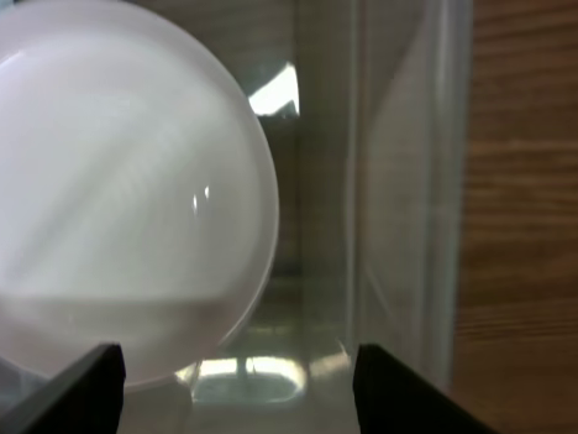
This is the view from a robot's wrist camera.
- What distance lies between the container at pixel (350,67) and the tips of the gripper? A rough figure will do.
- 7 in
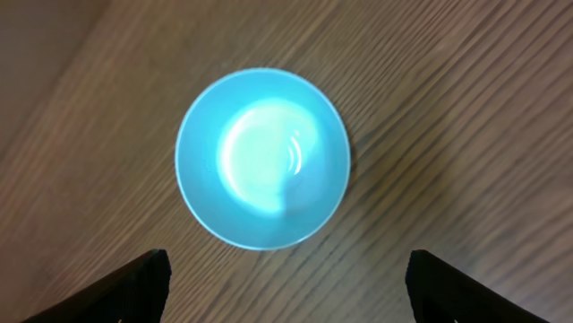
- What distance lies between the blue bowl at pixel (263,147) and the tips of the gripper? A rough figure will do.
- 6 in
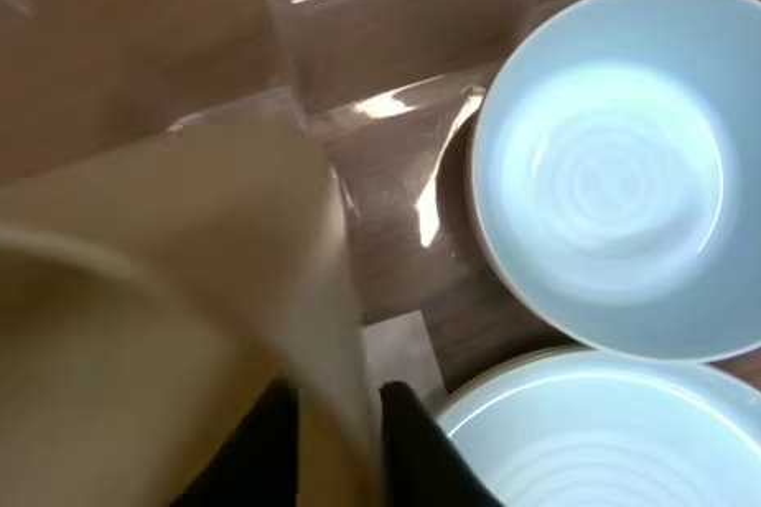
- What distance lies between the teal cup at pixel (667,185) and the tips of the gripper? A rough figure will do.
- 7 in
